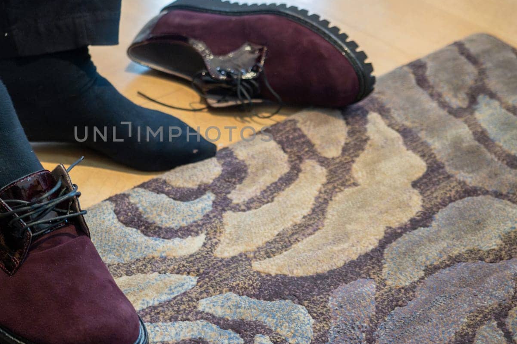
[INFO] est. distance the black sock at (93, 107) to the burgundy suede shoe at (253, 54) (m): 0.25
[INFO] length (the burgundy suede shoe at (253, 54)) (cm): 30
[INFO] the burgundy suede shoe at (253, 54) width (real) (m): 0.12
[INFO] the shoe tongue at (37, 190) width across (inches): 3
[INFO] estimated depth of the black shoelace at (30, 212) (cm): 83
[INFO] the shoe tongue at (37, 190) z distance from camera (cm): 84
